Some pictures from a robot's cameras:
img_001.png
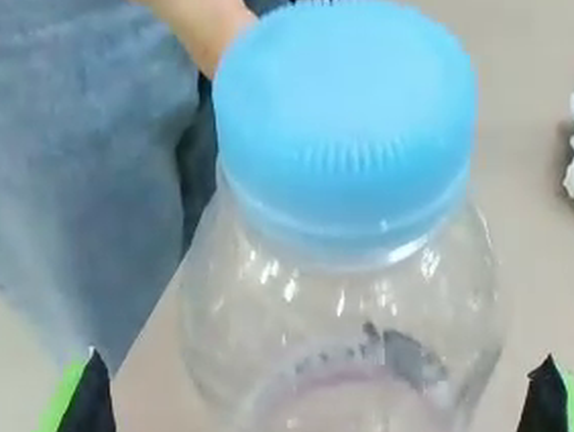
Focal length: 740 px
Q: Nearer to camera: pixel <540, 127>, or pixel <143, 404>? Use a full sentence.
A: For pixel <540, 127> versus pixel <143, 404>, closer to the camera is pixel <143, 404>.
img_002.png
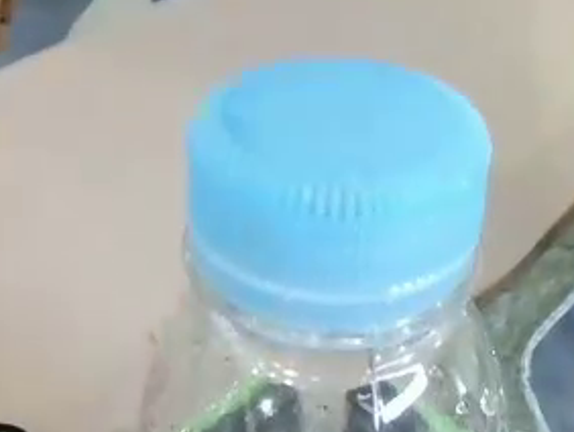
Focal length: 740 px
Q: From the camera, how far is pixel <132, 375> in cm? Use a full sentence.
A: From where the picture was taken, pixel <132, 375> is about 41.5 centimetres away.
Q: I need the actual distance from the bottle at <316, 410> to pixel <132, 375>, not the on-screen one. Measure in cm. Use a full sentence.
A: The distance from the bottle at <316, 410> to pixel <132, 375> is 34.4 centimetres.
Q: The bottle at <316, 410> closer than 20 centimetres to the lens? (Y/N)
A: Y.
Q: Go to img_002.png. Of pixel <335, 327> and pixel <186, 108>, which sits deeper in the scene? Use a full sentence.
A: Looking at pixel <335, 327> and pixel <186, 108>, the one further back is pixel <186, 108>.
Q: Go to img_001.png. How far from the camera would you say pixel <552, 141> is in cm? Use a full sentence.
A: The estimated depth of pixel <552, 141> from the camera is 34.4 centimetres.
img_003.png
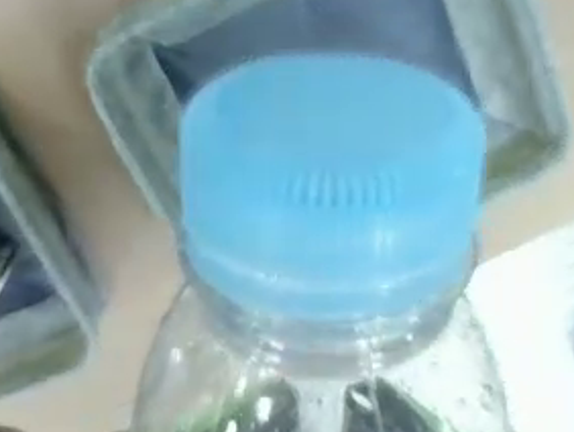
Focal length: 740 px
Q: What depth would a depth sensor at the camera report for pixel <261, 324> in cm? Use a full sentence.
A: The camera's distance to pixel <261, 324> comes out to 8.6 centimetres.
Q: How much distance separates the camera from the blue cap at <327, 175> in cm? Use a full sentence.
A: From where the picture was taken, the blue cap at <327, 175> is about 7.9 centimetres away.
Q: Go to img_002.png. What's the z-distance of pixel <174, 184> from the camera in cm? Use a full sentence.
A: Pixel <174, 184> has a depth from the camera of 45.5 centimetres.
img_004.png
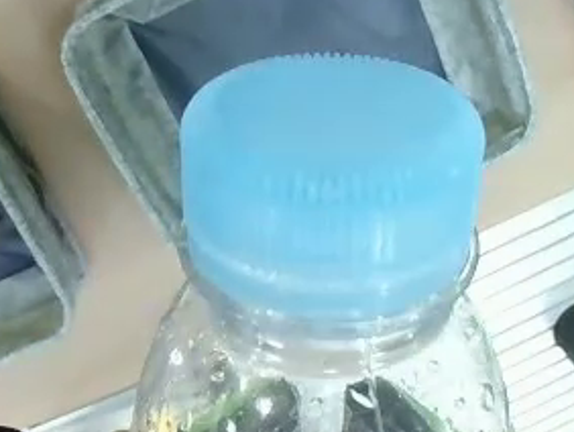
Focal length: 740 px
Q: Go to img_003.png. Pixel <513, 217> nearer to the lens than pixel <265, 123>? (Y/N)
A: N.
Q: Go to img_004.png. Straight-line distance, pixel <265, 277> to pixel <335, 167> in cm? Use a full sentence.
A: A string stretched from pixel <265, 277> to pixel <335, 167> would measure 1.5 centimetres.
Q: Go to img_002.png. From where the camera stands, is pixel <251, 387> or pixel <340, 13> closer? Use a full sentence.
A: Weighing pixel <251, 387> against pixel <340, 13> for camera distance, the nearer is pixel <251, 387>.
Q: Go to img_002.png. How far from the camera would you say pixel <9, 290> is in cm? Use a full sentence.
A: The camera sees pixel <9, 290> at a depth of 38.9 centimetres.
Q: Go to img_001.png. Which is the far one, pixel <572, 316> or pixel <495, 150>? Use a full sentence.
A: Of the pair pixel <572, 316> and pixel <495, 150>, the one farther out is pixel <495, 150>.
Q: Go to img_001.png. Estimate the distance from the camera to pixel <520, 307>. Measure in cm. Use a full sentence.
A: From where the picture was taken, pixel <520, 307> is about 28.2 centimetres away.
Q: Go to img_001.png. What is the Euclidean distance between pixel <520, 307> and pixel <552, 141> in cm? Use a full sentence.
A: Measured in 3D, the distance from pixel <520, 307> to pixel <552, 141> is 10.2 centimetres.
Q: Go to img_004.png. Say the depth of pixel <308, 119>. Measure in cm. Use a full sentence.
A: Measured from the camera, pixel <308, 119> is 8.7 centimetres away.
